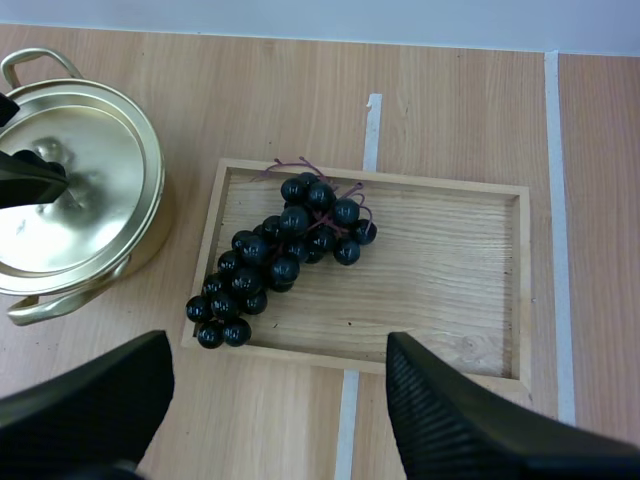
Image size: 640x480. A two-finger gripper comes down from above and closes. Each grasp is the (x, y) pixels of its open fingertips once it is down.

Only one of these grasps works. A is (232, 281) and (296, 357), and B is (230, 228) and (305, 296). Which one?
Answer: B

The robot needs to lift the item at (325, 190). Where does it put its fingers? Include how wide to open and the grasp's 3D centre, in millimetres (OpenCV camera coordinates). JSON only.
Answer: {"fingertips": [[230, 226], [307, 295]], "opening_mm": 82, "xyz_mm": [-44, 12, 299]}

